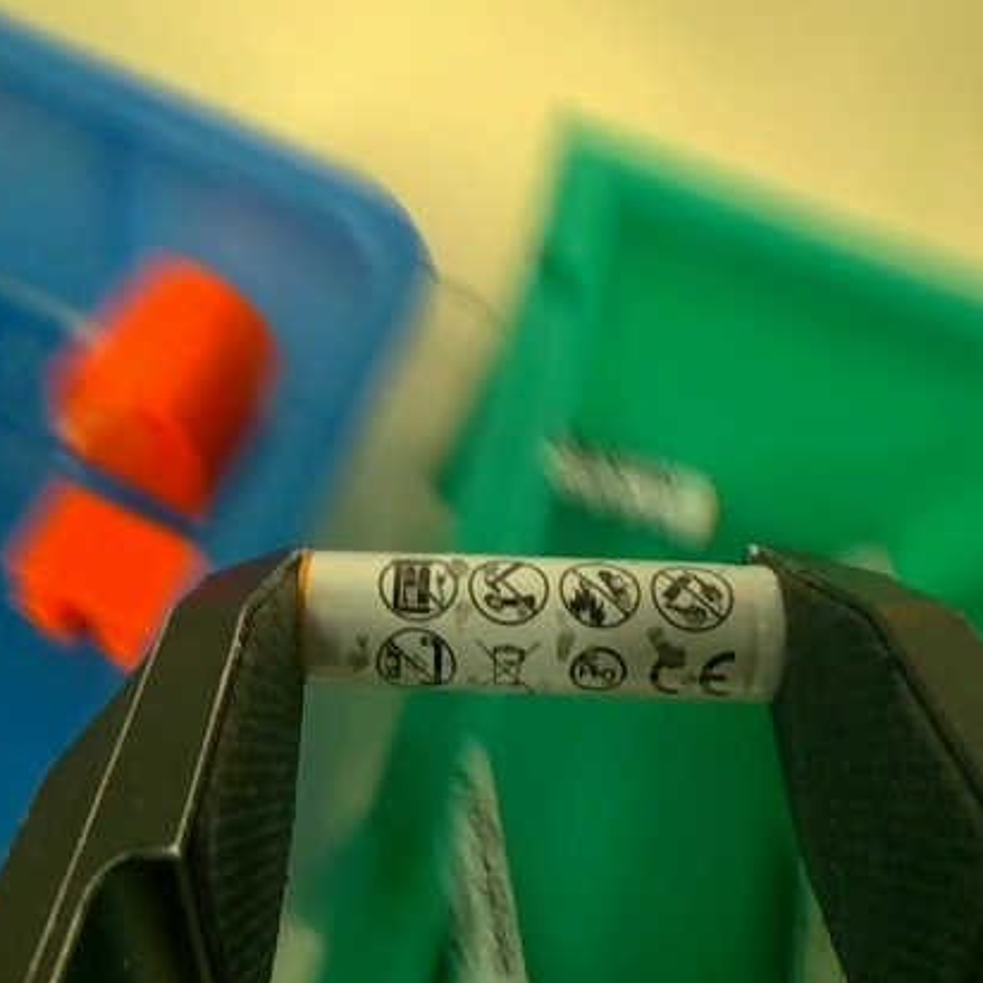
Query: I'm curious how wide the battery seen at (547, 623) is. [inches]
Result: 0.5 inches
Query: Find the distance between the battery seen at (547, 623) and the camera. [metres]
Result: 0.092 metres
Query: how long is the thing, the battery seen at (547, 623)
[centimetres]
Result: 4.6 centimetres
